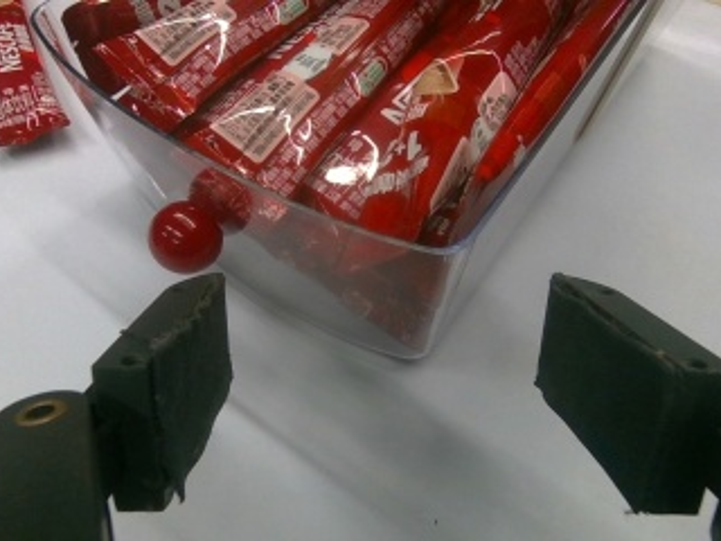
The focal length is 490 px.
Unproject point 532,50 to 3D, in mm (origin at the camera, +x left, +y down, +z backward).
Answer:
(-45, -57, -129)

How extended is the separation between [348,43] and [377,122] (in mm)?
28

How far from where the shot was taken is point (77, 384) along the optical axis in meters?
0.124

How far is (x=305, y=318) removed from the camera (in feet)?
0.463

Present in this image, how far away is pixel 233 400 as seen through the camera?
0.417 feet

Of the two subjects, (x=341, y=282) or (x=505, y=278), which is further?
(x=505, y=278)

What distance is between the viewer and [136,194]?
0.547 feet

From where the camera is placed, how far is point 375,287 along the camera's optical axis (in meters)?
0.103

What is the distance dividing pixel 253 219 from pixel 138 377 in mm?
49

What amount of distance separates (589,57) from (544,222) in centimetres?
7.6

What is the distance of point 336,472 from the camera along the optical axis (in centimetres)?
11.9

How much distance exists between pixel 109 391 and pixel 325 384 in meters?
0.076

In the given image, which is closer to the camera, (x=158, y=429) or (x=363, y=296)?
(x=158, y=429)

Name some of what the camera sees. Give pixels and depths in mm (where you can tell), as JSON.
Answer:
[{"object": "clear drawer", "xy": [402, 323]}, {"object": "red ball knob", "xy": [185, 237], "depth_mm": 112}, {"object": "single red coffee sachet", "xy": [14, 68], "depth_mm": 182}]

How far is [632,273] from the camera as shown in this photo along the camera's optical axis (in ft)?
0.559

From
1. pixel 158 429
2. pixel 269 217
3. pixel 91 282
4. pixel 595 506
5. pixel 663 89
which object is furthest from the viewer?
pixel 663 89

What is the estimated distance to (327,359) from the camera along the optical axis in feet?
0.451

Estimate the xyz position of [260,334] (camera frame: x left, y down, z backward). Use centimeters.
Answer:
(2.9, 1.8, -13.9)
